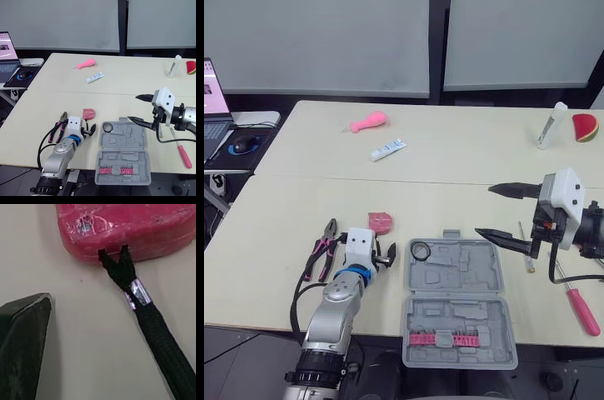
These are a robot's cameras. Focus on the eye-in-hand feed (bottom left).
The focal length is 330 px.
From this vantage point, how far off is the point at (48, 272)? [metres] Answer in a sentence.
The camera sees the point at (48, 272) at a depth of 0.110 metres.
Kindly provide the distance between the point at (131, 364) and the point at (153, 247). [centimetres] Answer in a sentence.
The point at (153, 247) lies at a distance from the point at (131, 364) of about 3.7 centimetres.
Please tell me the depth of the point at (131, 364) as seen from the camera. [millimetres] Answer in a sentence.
The distance from the camera to the point at (131, 364) is 94 millimetres.
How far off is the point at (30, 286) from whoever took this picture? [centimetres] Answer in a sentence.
The distance from the camera to the point at (30, 286) is 10.8 centimetres.
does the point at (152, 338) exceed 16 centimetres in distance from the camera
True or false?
False
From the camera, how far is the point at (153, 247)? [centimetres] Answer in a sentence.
The point at (153, 247) sits 10.3 centimetres from the camera.
